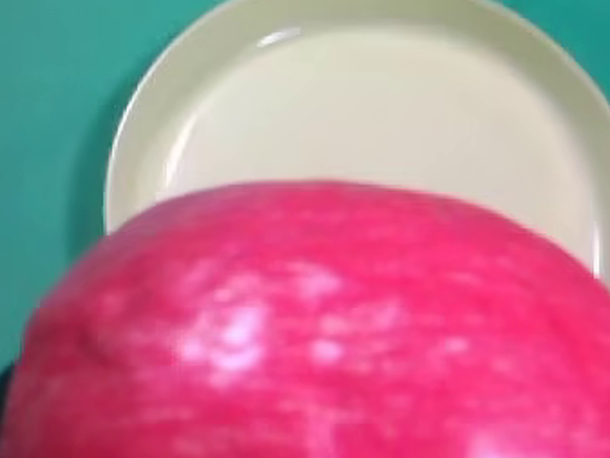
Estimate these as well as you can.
What is the distance between the camera and the surface at (558, 346)? Roughly is fine. -> Approximately 8 cm
which of the surface at (524, 35) and the surface at (455, 440) does the camera see from farther away -> The surface at (524, 35)
Does the surface at (263, 47) or the surface at (209, 424) sit farther from the camera? -> The surface at (263, 47)
Is distance camera to the surface at (247, 303) smaller than 12 cm? Return a boolean. -> True
